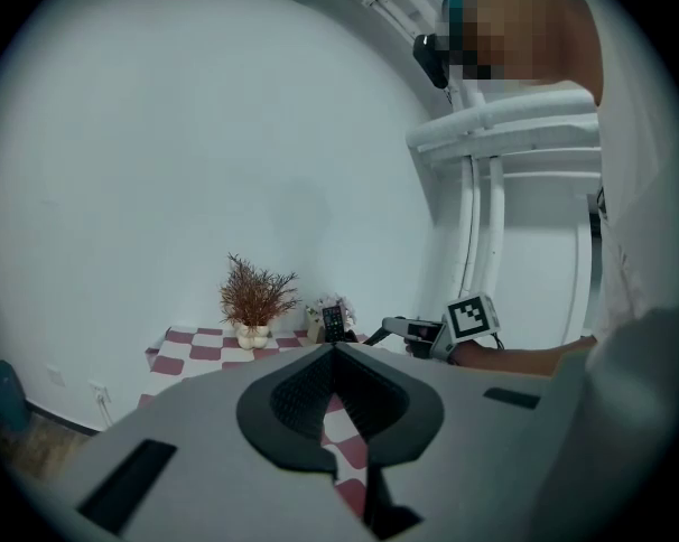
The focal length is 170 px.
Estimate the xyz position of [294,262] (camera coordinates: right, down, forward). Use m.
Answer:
(-0.174, -0.032, 0.635)

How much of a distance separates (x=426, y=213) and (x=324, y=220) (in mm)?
918

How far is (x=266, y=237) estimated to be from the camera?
0.56m

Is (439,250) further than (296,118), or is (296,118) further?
(439,250)

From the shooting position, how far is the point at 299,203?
1.991ft

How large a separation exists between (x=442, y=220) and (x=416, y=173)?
0.47 metres

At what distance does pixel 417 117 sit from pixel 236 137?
1.40 meters

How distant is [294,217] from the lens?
0.60 m

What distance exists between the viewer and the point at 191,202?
0.39m

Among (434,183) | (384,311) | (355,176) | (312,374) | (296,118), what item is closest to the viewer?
(312,374)

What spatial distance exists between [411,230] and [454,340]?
1.00 m

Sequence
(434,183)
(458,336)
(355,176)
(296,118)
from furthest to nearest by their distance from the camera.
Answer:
(434,183), (355,176), (296,118), (458,336)

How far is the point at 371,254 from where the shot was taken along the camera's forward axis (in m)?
0.88

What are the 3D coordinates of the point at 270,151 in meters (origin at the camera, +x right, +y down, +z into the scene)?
(-0.246, -0.431, 0.503)

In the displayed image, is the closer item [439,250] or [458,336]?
[458,336]

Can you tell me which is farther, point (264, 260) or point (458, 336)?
point (264, 260)

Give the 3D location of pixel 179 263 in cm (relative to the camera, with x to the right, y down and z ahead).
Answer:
(-49.4, -1.8, 40.3)

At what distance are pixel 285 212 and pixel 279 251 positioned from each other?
147 millimetres

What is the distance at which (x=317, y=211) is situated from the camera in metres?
0.66

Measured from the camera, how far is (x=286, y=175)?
556 millimetres

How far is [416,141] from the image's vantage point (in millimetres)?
925

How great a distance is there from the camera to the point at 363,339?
760 millimetres

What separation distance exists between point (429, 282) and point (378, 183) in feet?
2.98
